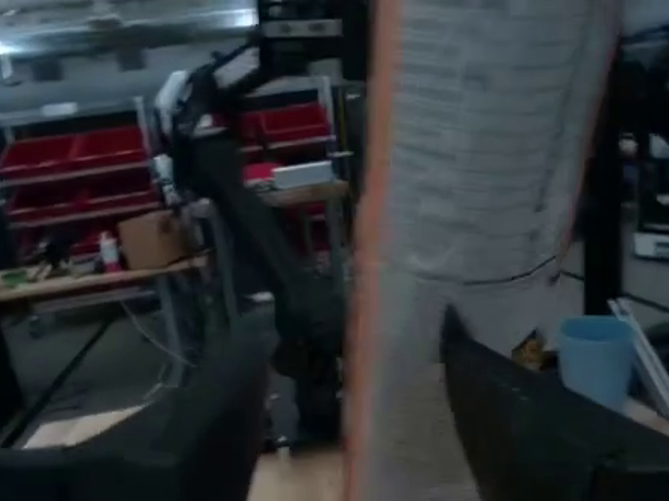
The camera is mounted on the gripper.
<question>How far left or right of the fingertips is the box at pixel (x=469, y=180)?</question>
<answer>2.0 cm right</answer>
